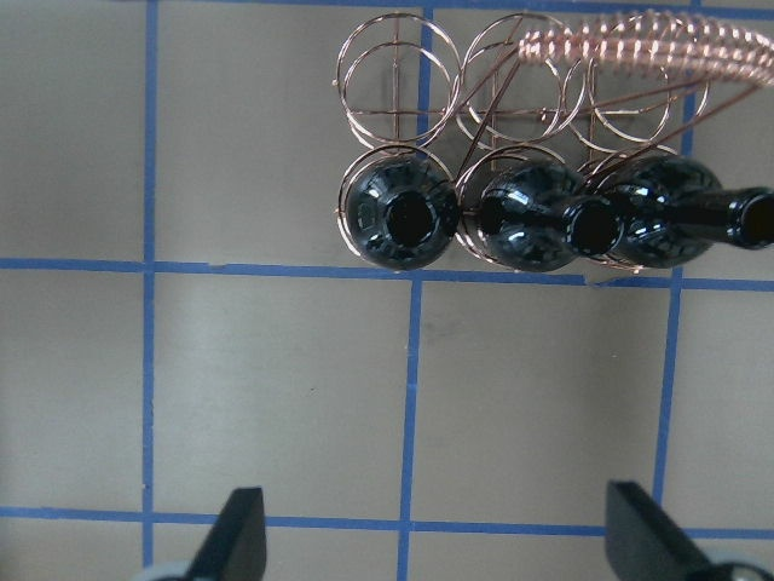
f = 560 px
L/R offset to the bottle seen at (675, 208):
Right: 14.9 cm.
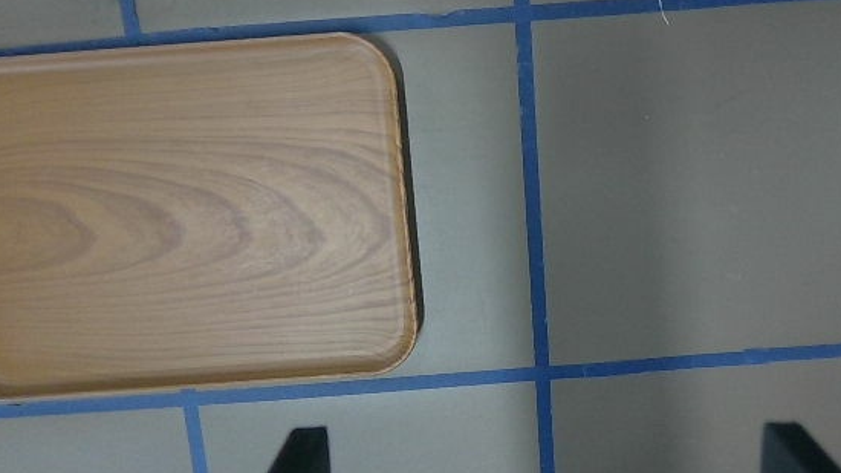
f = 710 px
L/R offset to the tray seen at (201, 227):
Left: 19.7 cm.
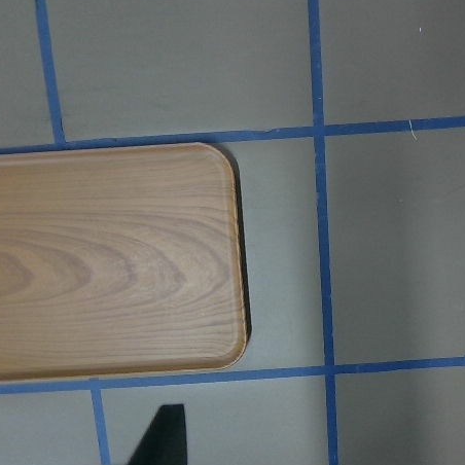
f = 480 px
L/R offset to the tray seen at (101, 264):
Left: 19.7 cm.
